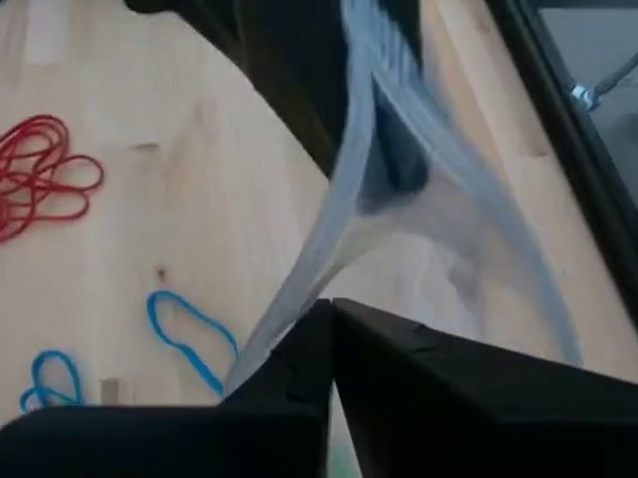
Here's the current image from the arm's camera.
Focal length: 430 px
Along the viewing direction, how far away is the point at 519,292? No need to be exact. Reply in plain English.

Relative to the camera, the point at 519,292 sits at a depth of 31 centimetres.

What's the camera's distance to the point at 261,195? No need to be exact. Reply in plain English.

The z-distance from the camera to the point at 261,195 is 30 centimetres.

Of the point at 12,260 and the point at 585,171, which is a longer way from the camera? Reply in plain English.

Between the point at 585,171 and the point at 12,260, the one that lies farther from the camera is the point at 585,171.

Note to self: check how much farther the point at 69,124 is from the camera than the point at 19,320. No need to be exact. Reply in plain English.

The extra depth of the point at 69,124 over the point at 19,320 is 5 centimetres.

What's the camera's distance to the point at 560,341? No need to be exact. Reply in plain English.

The camera is separated from the point at 560,341 by 31 centimetres.

